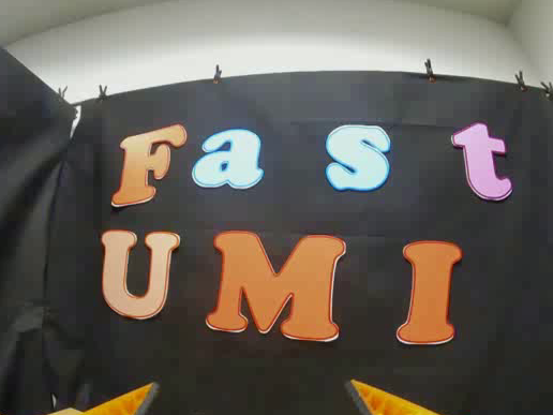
For the point at x=223, y=301 versus the point at x=278, y=21, closer to the camera is the point at x=223, y=301.
In this photo, of the point at x=354, y=143 and the point at x=187, y=14, the one closer to the camera is the point at x=354, y=143.
Judging by eye, the point at x=187, y=91 is 1.43 m from the camera.
The point at x=367, y=91 and the point at x=278, y=21 are 0.91 m apart.
The z-distance from the camera to the point at x=367, y=91 is 1.23 m.
